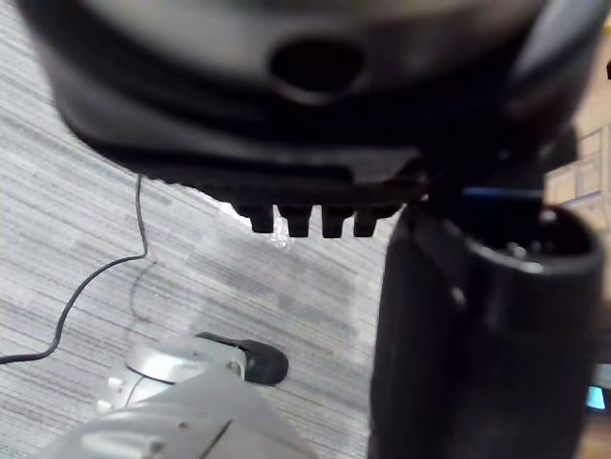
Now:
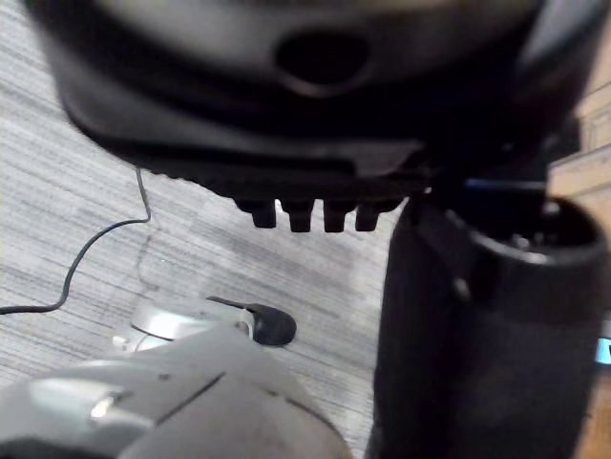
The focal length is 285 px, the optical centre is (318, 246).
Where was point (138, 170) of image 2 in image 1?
[138, 203]
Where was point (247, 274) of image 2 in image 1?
[241, 309]
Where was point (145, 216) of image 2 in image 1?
[142, 250]
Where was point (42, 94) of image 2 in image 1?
[48, 128]
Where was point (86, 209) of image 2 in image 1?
[83, 242]
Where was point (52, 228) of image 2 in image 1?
[49, 260]
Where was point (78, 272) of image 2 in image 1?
[73, 306]
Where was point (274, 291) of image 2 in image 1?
[267, 326]
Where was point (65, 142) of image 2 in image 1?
[68, 175]
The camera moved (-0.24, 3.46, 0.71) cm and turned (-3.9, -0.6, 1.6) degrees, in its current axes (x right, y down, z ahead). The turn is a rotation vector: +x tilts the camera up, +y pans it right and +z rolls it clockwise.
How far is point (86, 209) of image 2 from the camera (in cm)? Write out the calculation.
Same point in image 1: (83, 242)
Lens distortion: small
Without the rotation = (83, 242) rotated by (3.9, 0.6, -1.6) degrees = (87, 229)
Parallax in y = 229 − 209 = 20 px
Pixels from centre = 229 − 246 = -17 px
Depth = (focal length × move down − pixels from centre × move ahead) / parallax = (285 × 3.46 − (-17) × 0.71) / 20 = (986.1 − (-12.07)) / 20 = 998.17 / 20 = 49.9 cm
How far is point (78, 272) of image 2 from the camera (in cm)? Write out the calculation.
Same point in image 1: (73, 306)
Lens distortion: small
Without the rotation = (73, 306) rotated by (3.9, 0.6, -1.6) degrees = (83, 292)
Parallax in y = 292 − 272 = 20 px
Pixels from centre = 292 − 246 = 46 px
Depth = (focal length × move down − pixels from centre × move ahead) / parallax = (285 × 3.46 − 46 × 0.71) / 20 = (986.1 − 32.66) / 20 = 953.44 / 20 = 47.7 cm
